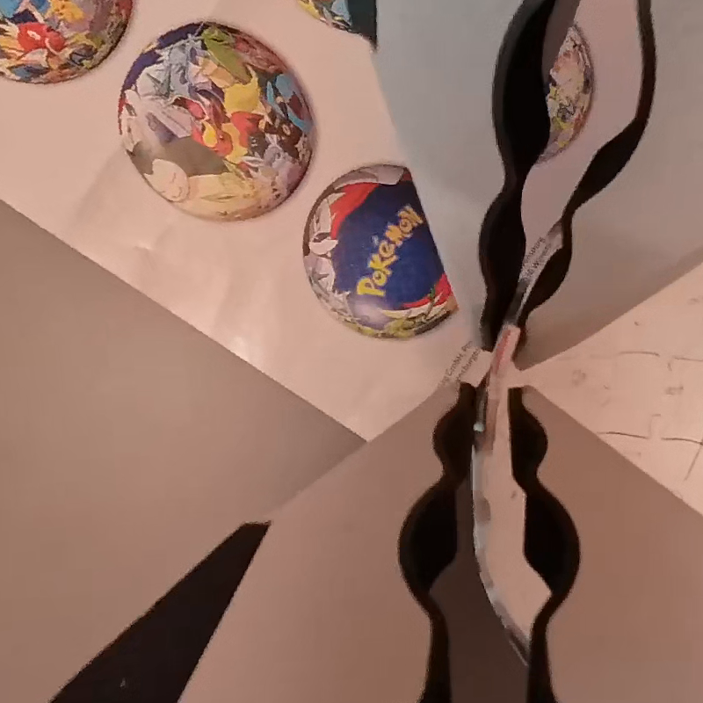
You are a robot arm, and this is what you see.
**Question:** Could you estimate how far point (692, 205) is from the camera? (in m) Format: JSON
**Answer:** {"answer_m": 0.096}

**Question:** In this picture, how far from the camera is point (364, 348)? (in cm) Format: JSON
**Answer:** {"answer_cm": 19.8}

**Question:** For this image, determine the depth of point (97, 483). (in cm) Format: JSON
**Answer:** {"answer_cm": 19.5}

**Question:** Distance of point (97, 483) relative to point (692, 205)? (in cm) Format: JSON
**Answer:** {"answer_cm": 15.9}

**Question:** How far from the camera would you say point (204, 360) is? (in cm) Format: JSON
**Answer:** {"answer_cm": 19.7}

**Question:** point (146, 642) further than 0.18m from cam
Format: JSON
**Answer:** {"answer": false}

